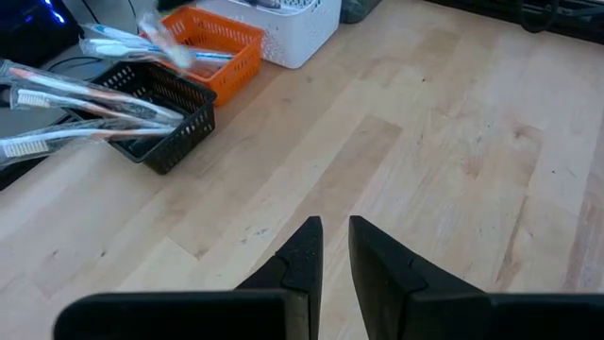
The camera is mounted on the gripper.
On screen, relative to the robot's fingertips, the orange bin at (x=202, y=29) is higher.
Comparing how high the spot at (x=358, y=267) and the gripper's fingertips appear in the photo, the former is lower.
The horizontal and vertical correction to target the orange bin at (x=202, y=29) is 0.16 metres to the left and 0.10 metres up.
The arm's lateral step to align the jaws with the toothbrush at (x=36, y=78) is 0.31 metres to the left.
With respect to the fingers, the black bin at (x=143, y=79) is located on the left.
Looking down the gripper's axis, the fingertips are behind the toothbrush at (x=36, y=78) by 0.25 metres.
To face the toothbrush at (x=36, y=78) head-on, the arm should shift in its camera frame up.
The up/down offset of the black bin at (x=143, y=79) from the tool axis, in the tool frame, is 0.03 metres up.
